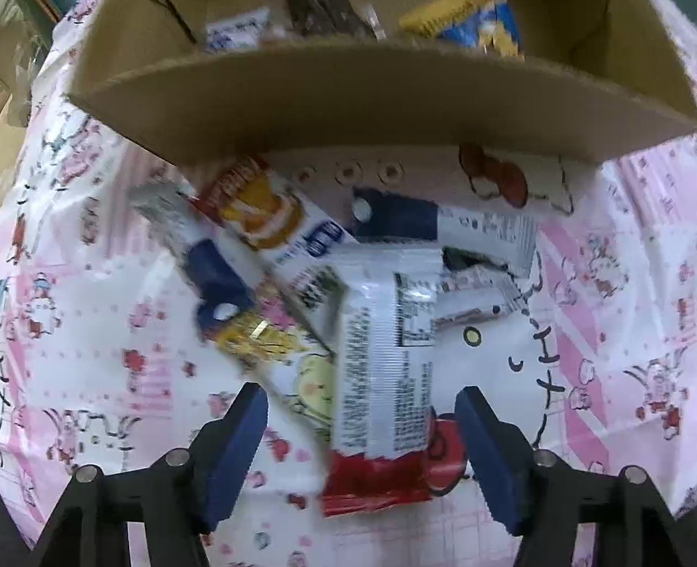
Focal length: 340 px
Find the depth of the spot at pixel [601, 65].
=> Depth: 14.5 centimetres.
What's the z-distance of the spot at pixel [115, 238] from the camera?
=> The camera is 15.6 centimetres from the spot at pixel [115, 238].
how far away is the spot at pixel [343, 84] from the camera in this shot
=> About 10.6 centimetres.
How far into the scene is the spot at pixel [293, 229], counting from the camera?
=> The depth is 14.2 centimetres.
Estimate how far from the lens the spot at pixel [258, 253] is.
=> The depth is 14.4 centimetres.
